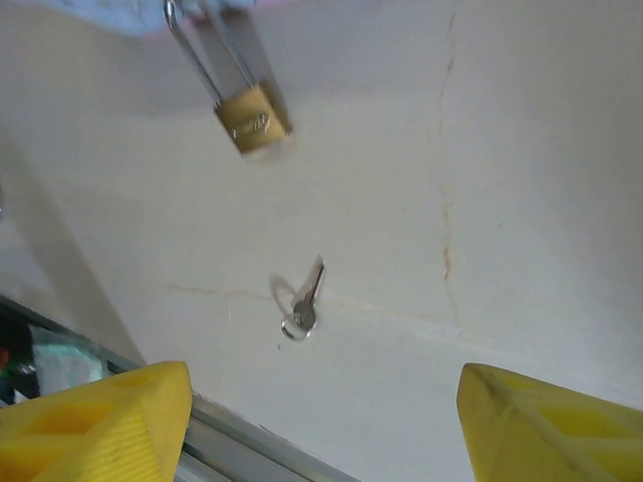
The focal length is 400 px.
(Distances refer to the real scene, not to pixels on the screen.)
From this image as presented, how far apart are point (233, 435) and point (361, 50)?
0.221m

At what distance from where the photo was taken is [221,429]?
0.790 ft

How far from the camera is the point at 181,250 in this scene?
237 mm

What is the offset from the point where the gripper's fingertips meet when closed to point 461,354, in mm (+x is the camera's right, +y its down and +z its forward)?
(57, 14, 69)

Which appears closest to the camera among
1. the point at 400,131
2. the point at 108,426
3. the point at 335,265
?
the point at 108,426

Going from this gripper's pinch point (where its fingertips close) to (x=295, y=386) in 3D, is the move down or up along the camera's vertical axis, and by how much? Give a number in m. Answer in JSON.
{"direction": "down", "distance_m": 0.043}

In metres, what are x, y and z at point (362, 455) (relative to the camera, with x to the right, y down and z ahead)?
(0.021, 0.106, 0.194)

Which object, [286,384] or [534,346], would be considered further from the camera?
[286,384]

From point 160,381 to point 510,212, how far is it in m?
0.129

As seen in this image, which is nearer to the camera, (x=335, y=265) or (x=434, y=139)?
(x=434, y=139)

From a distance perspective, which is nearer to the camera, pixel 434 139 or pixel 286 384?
pixel 434 139

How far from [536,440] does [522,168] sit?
106mm

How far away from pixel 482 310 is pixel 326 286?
2.79 inches

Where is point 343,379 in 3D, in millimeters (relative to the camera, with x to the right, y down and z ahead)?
(12, 68, 193)

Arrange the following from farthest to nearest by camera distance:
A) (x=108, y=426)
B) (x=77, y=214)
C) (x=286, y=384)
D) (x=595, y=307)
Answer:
(x=77, y=214)
(x=286, y=384)
(x=595, y=307)
(x=108, y=426)

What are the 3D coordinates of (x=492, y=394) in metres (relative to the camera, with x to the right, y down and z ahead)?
(0.034, 0.030, 0.077)

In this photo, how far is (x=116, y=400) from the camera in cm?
7.2

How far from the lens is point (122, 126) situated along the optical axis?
0.249 metres

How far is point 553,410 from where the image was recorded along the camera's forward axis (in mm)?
71

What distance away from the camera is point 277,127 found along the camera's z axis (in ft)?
0.580

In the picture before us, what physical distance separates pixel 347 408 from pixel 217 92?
0.174 meters

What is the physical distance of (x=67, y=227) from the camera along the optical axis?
295 mm

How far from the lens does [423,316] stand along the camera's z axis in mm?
169

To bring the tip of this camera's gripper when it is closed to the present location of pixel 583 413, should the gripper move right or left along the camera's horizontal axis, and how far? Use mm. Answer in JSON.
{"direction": "right", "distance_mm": 47}

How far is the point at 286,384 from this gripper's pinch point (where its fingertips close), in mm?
126

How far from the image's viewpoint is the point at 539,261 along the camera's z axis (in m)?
0.144

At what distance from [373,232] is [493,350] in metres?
0.068
